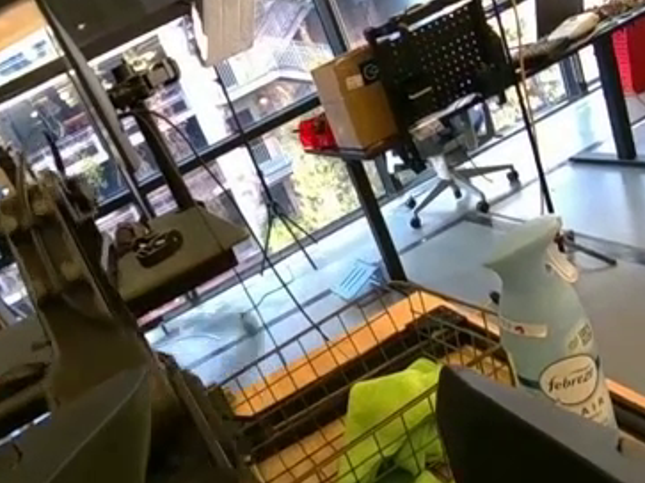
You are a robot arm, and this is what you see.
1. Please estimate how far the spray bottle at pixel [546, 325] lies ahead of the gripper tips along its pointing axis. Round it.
Approximately 27 cm
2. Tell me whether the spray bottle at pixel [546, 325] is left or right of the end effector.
Right
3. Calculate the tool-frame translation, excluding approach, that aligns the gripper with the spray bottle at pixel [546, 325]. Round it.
19 cm right / 11 cm down
